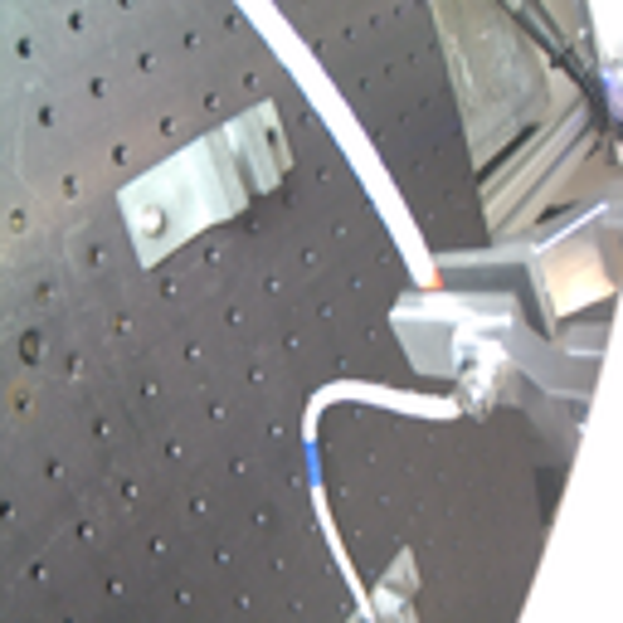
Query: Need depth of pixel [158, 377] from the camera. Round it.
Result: Roughly 22 cm.
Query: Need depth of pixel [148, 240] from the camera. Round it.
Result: Roughly 21 cm.
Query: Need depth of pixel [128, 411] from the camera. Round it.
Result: Roughly 21 cm.
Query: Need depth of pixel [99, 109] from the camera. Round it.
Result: Roughly 20 cm.
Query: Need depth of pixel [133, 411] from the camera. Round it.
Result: Roughly 21 cm.
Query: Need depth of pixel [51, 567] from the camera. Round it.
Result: Roughly 19 cm.
